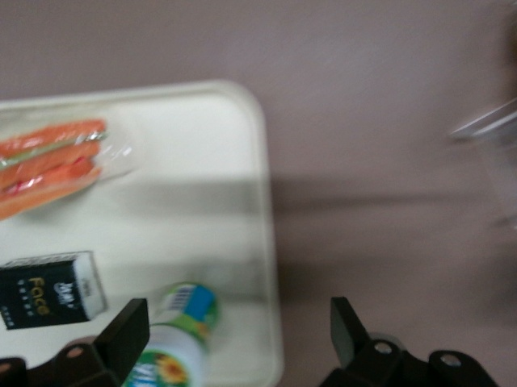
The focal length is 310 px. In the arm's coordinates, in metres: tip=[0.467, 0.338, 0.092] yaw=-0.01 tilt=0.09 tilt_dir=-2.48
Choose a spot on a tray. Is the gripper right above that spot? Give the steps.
Tray: pixel (235, 145)
Where the gripper would land: (259, 236)
Offset right in the image ≈ -0.017 m
Offset up in the image ≈ 0.074 m
Image right, in the arm's axes = (cos(yaw), sin(yaw)) = (cos(-0.01), sin(-0.01)) = (1.000, -0.010)
Image up, in the arm's axes = (-sin(yaw), cos(yaw)) = (0.010, 1.000)
Move = offset right × image right + offset up × image up = -0.017 × (1.000, -0.010) + 0.074 × (0.010, 1.000) = (-0.016, 0.074) m
Goal = tip + move = (0.467, 0.338) + (-0.016, 0.074) = (0.451, 0.412) m
Length of the move = √((-0.016)² + 0.074²) = 0.076 m
Lined up (within 0.02 m)? 0.076 ≥ 0.02, so no
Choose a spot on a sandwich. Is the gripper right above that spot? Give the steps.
Sandwich: pixel (53, 165)
Where the gripper would land: (259, 236)
Offset right in the image ≈ -0.137 m
Offset up in the image ≈ 0.065 m
Image right, in the arm's axes = (cos(yaw), sin(yaw)) = (cos(-0.01), sin(-0.01)) = (1.000, -0.010)
Image up, in the arm's axes = (-sin(yaw), cos(yaw)) = (0.010, 1.000)
Move = offset right × image right + offset up × image up = -0.137 × (1.000, -0.010) + 0.065 × (0.010, 1.000) = (-0.136, 0.066) m
Goal = tip + move = (0.467, 0.338) + (-0.136, 0.066) = (0.331, 0.404) m
Length of the move = √((-0.136)² + 0.066²) = 0.151 m
Lined up (within 0.02 m)? 0.151 ≥ 0.02, so no
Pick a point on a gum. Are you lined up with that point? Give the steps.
Gum: pixel (179, 330)
Where the gripper would land: (259, 236)
Offset right in the image ≈ -0.050 m
Offset up in the image ≈ -0.045 m
Image right, in the arm's axes = (cos(yaw), sin(yaw)) = (cos(-0.01), sin(-0.01)) = (1.000, -0.010)
Image up, in the arm's axes = (-sin(yaw), cos(yaw)) = (0.010, 1.000)
Move = offset right × image right + offset up × image up = -0.050 × (1.000, -0.010) + (-0.045) × (0.010, 1.000) = (-0.050, -0.044) m
Goal = tip + move = (0.467, 0.338) + (-0.050, -0.044) = (0.417, 0.294) m
Length of the move = √((-0.050)² + (-0.044)²) = 0.067 m
Lined up (within 0.02 m)? 0.067 ≥ 0.02, so no
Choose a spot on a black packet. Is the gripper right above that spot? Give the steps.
Black packet: pixel (50, 289)
Where the gripper would land: (259, 236)
Offset right in the image ≈ -0.163 m
Offset up in the image ≈ -0.033 m
Image right, in the arm's axes = (cos(yaw), sin(yaw)) = (cos(-0.01), sin(-0.01)) = (1.000, -0.010)
Image up, in the arm's axes = (-sin(yaw), cos(yaw)) = (0.010, 1.000)
Move = offset right × image right + offset up × image up = -0.163 × (1.000, -0.010) + (-0.033) × (0.010, 1.000) = (-0.163, -0.031) m
Goal = tip + move = (0.467, 0.338) + (-0.163, -0.031) = (0.304, 0.307) m
Length of the move = √((-0.163)² + (-0.031)²) = 0.166 m
Lined up (within 0.02 m)? 0.166 ≥ 0.02, so no
